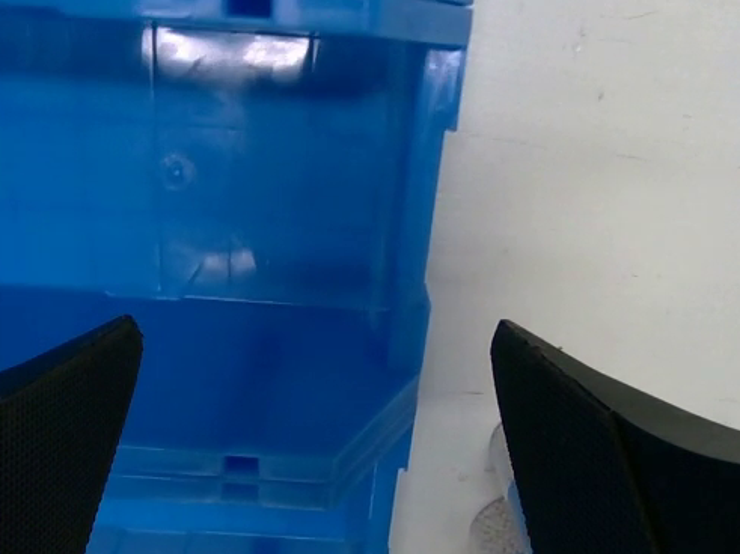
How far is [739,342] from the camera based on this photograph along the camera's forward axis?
0.315 m

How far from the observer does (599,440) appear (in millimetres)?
91

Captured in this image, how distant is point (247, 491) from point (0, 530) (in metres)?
0.115

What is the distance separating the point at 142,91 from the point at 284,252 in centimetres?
9.5

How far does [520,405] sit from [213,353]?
0.499ft

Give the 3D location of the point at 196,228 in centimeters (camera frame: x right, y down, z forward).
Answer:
(-8.2, -2.3, 27.3)

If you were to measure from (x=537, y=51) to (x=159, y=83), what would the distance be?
0.163 meters

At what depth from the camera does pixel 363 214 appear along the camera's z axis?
0.274m

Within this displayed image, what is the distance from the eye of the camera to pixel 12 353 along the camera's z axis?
0.225 metres

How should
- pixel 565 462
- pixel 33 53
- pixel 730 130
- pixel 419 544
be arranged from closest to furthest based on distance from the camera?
pixel 565 462 < pixel 33 53 < pixel 730 130 < pixel 419 544

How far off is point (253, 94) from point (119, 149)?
66mm

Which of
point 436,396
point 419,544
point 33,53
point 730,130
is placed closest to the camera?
point 33,53

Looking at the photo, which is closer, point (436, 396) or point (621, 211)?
point (621, 211)

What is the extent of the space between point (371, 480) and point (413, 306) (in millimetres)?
89

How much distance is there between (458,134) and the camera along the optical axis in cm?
26.6

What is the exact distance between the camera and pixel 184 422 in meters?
0.201

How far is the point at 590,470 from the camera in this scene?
0.309 feet

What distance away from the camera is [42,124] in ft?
0.825

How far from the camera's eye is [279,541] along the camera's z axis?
0.344 m

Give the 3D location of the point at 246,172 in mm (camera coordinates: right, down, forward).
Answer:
(-56, -48, 265)

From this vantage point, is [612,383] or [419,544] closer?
[612,383]

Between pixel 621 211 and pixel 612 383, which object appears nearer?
pixel 612 383

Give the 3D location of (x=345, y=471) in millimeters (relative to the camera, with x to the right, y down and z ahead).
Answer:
(-8, 67, 202)
